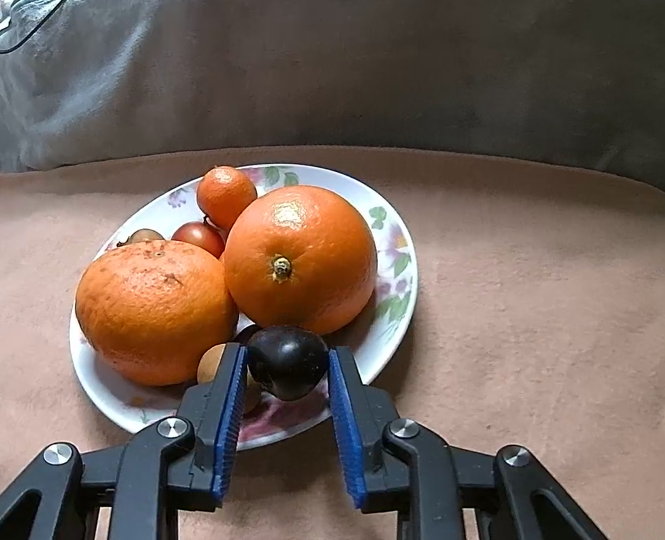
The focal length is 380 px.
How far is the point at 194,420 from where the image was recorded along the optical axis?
0.08 metres

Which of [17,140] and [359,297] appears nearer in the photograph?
[359,297]

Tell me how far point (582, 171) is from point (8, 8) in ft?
1.81

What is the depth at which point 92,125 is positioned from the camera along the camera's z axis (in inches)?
10.12

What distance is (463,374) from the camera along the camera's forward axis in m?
0.16

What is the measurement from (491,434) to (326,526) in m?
0.08

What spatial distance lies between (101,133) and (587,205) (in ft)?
1.26

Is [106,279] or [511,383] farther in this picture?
[511,383]

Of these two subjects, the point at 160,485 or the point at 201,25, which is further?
the point at 201,25

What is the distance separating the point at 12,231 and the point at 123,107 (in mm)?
186

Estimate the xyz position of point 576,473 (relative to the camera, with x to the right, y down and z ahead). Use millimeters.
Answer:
(108, 86, 120)

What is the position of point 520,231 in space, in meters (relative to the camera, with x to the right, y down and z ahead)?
(0.116, -0.023, 0.210)

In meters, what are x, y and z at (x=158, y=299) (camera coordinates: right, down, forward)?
(-0.064, 0.011, 0.129)

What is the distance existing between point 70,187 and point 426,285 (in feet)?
1.13

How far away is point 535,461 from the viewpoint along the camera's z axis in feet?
0.23

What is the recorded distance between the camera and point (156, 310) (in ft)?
0.42

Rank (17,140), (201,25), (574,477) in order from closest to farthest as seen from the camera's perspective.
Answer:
(574,477) < (201,25) < (17,140)

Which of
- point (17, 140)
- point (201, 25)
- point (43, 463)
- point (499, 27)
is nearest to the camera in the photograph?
point (43, 463)

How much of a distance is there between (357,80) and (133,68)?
0.534 feet

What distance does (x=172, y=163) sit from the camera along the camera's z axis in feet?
0.92

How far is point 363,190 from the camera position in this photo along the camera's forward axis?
0.21 metres

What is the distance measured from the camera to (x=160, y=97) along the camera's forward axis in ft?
0.78

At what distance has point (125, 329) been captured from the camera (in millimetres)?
123
